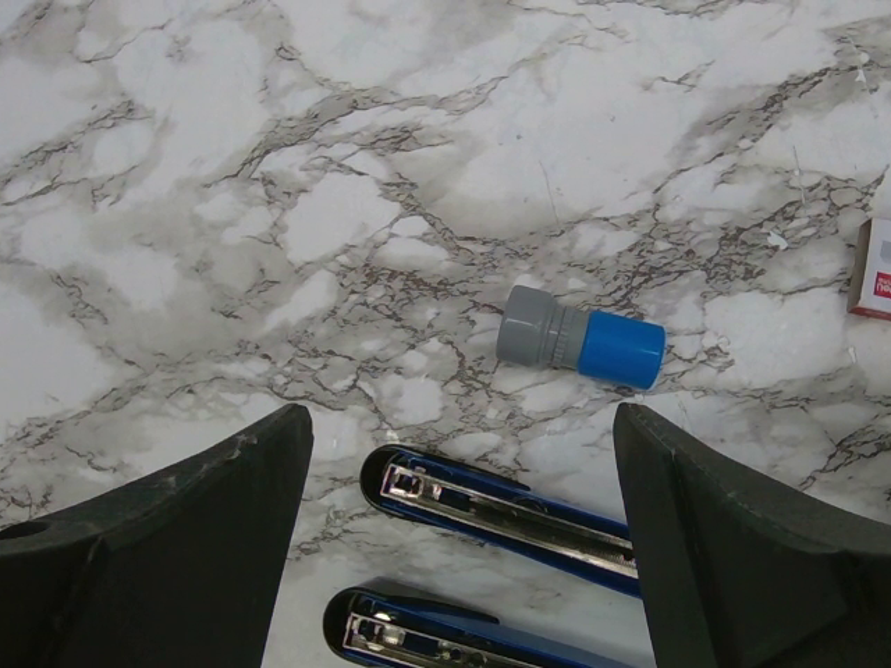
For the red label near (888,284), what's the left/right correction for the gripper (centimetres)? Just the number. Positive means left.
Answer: -16.8
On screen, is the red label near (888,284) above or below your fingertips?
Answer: Above.
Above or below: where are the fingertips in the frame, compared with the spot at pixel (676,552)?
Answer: Above.
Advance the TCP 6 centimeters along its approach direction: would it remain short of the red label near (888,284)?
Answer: Yes.
